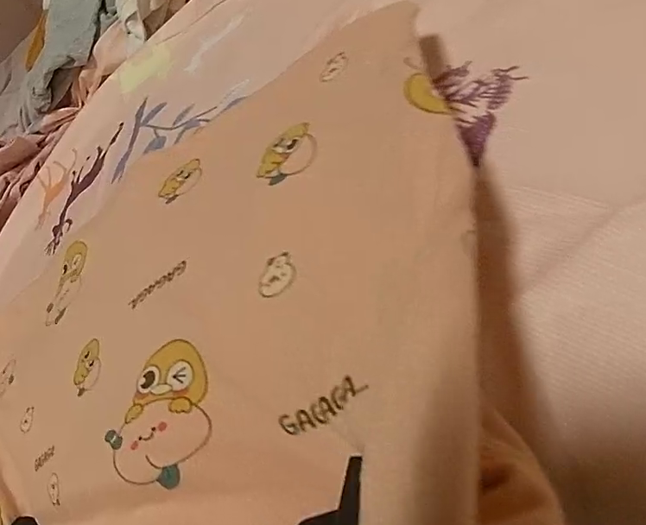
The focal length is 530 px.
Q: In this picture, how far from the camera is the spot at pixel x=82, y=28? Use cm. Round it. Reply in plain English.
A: About 56 cm.
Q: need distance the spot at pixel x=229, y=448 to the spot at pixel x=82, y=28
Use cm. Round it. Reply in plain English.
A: Straight line: 62 cm.
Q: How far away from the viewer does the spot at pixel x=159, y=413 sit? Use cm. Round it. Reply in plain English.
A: The depth is 16 cm.
